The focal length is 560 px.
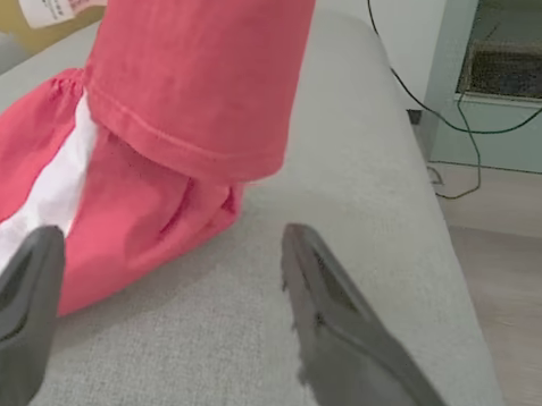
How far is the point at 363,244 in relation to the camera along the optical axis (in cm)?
40.0

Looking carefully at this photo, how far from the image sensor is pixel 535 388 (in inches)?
31.15

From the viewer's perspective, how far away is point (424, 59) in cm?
145.1

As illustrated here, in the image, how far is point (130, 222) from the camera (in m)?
0.32

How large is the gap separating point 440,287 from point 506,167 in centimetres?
113.4

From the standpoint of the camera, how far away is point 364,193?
46.6 cm

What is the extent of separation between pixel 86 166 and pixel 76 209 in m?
0.03

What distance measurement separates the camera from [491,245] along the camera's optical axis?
1107 millimetres

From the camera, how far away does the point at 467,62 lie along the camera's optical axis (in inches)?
51.72

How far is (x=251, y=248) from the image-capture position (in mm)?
381

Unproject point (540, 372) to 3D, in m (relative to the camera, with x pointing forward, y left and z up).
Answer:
(0.821, -0.362, -0.230)

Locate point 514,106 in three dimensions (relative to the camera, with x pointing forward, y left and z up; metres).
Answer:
(1.353, -0.551, 0.226)

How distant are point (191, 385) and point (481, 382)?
15.8 centimetres

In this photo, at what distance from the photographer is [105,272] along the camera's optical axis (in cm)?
30.1

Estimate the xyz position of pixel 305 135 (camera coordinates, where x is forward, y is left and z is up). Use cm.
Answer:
(55.5, -3.2, 6.8)

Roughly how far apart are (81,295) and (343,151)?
0.31 metres

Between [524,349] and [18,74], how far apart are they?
801 millimetres
